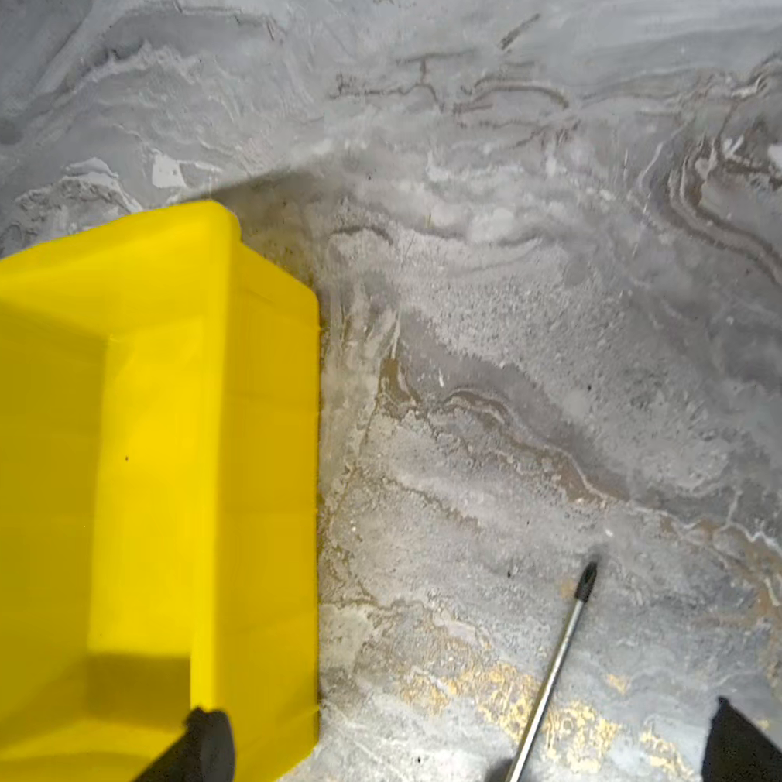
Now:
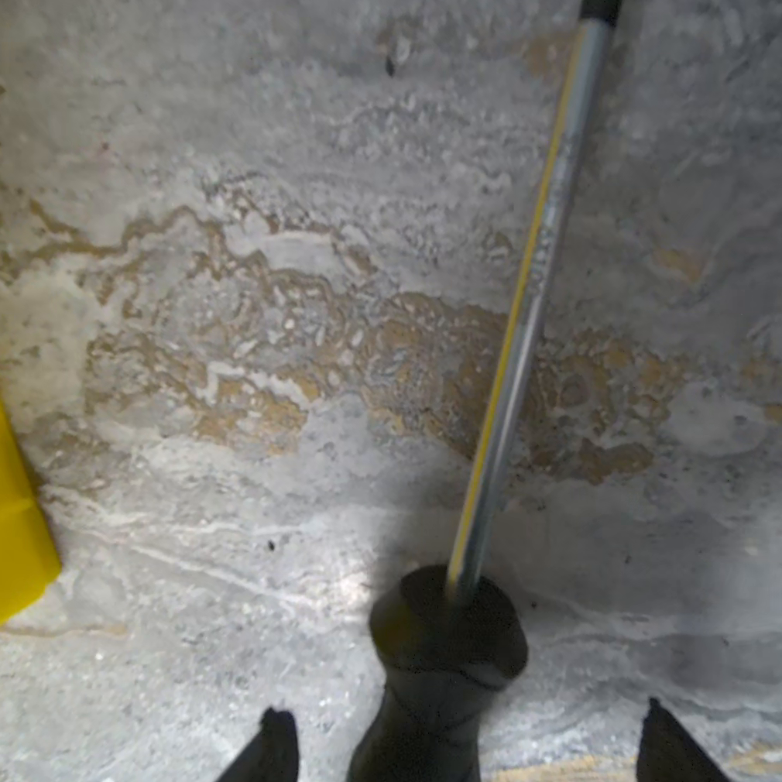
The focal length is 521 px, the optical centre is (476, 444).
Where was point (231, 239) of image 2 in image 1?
[434, 618]
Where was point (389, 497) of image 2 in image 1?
[479, 751]
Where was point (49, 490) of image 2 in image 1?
[324, 702]
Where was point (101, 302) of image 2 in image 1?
[374, 627]
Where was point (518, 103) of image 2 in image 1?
[556, 600]
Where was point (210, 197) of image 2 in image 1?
[430, 600]
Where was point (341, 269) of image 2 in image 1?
[476, 642]
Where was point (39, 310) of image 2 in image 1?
[347, 622]
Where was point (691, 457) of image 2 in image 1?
[619, 771]
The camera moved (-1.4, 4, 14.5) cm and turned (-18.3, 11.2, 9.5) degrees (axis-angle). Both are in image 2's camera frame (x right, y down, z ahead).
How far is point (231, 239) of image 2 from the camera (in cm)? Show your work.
In image 1: (434, 618)
Lens distortion: small, but non-square pixels can throw off triangulation
Depth ≈ 10.0 cm
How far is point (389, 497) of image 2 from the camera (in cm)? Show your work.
In image 1: (479, 751)
Lens distortion: small, but non-square pixels can throw off triangulation
Depth ≈ 10.8 cm
